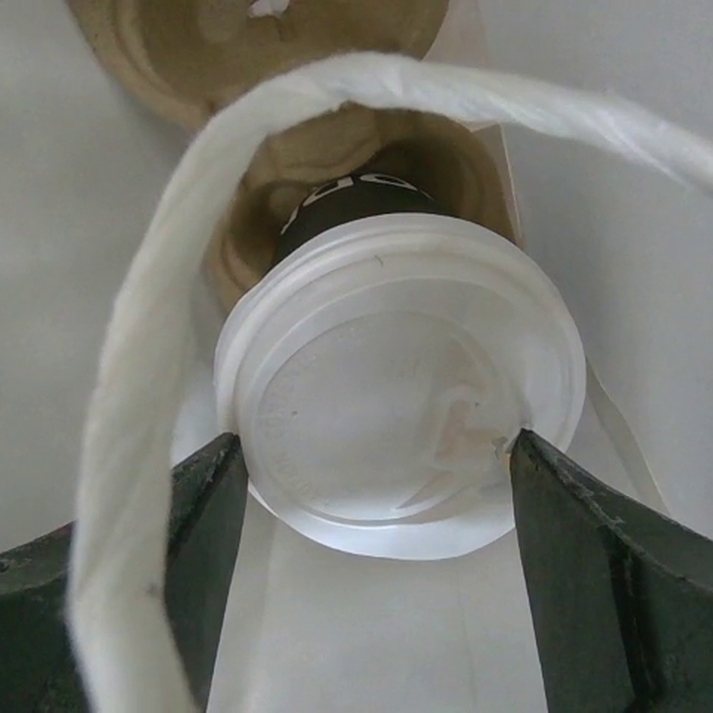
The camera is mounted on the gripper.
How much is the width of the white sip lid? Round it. 6 cm
